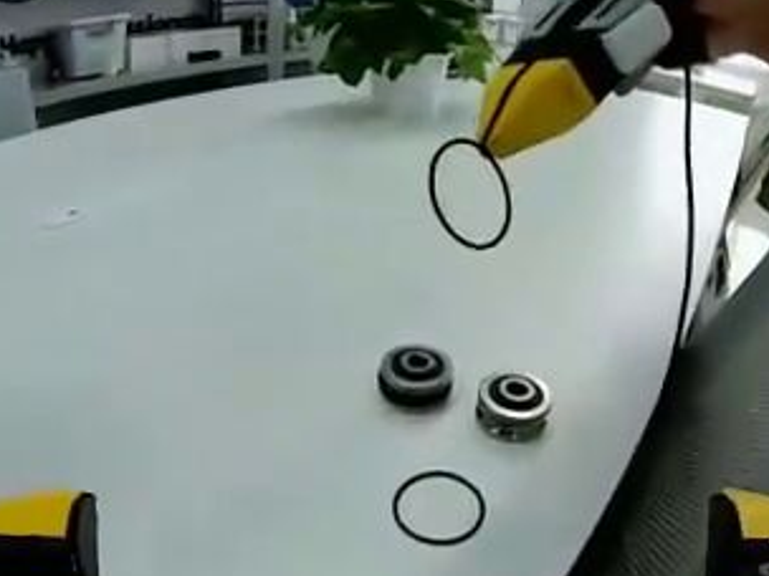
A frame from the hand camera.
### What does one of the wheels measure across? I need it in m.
Around 0.041 meters

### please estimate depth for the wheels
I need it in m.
Around 0.296 meters

